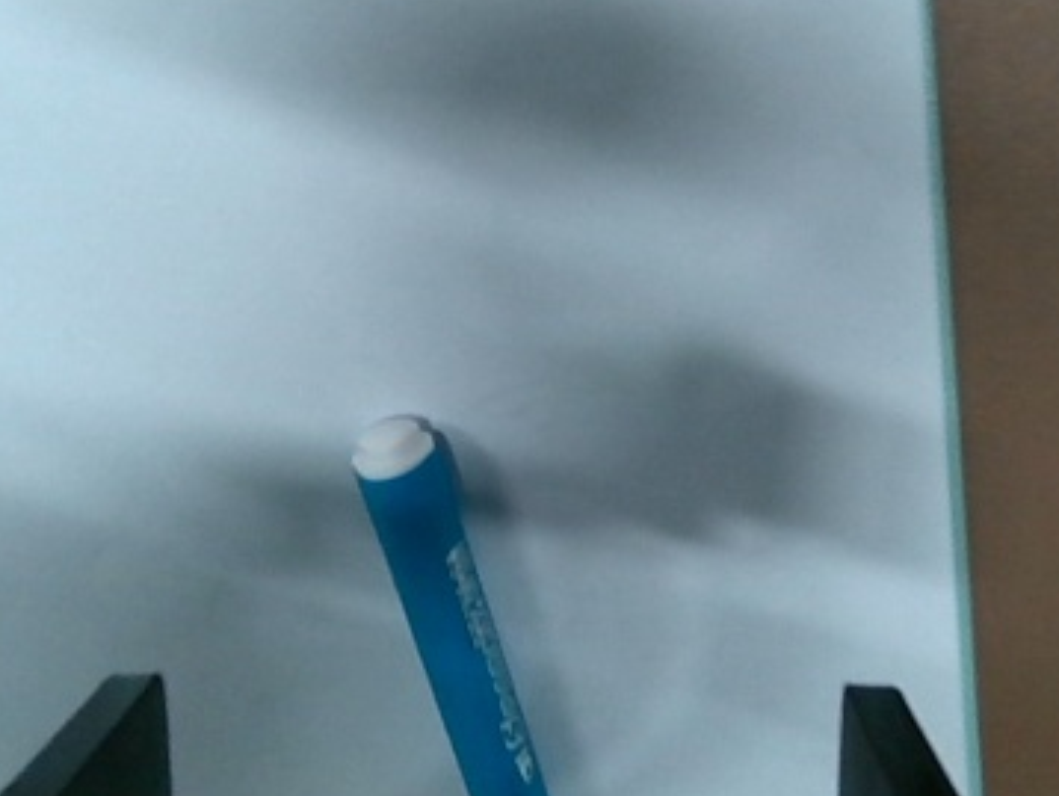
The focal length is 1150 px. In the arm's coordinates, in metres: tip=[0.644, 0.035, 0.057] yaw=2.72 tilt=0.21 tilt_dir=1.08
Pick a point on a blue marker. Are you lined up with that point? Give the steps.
Blue marker: pixel (462, 658)
Going straight down, the gripper lands at: (533, 509)
Offset right in the picture ≈ -0.014 m
Offset up in the picture ≈ -0.024 m
Picture right, in the arm's axes = (cos(yaw), sin(yaw)) = (cos(2.72), sin(2.72)) = (-0.912, 0.409)
Picture up, in the arm's axes = (-sin(yaw), cos(yaw)) = (-0.409, -0.912)
Move = offset right · picture right + offset up · picture up = -0.014 · (-0.912, 0.409) + (-0.024) · (-0.409, -0.912) = (0.023, 0.016) m
Goal = tip + move = (0.644, 0.035) + (0.023, 0.016) = (0.667, 0.051) m
Length of the move = √(0.023² + 0.016²) = 0.028 m
Lined up (within 0.02 m)? 0.028 ≥ 0.02, so no
